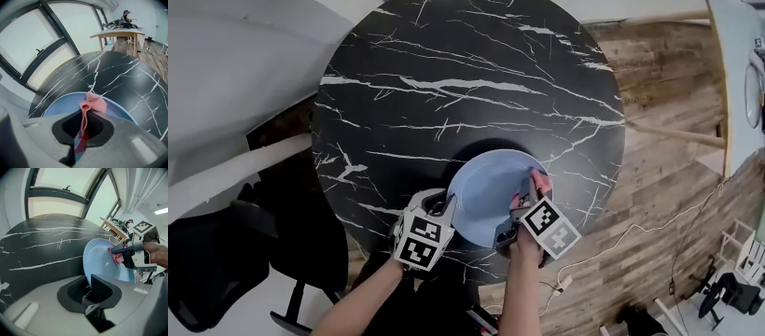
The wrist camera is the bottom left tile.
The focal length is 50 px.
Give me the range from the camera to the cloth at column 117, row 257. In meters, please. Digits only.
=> 0.180
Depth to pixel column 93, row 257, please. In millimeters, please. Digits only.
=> 156
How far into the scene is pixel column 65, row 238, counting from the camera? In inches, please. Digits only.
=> 7.3
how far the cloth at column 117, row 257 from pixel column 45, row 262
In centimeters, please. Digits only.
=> 24.7
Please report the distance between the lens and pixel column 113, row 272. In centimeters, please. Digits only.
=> 15.4
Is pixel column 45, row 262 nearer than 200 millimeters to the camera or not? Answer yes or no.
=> Yes.
